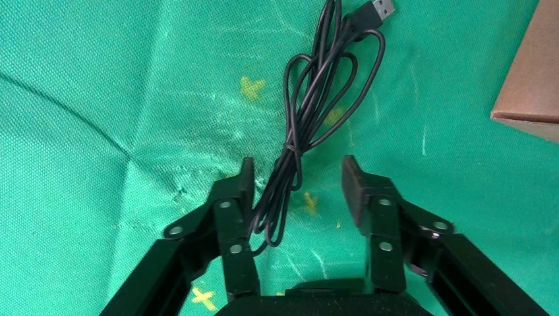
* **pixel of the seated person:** No seated person in view.
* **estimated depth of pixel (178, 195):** 7 inches.
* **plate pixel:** Not in frame.
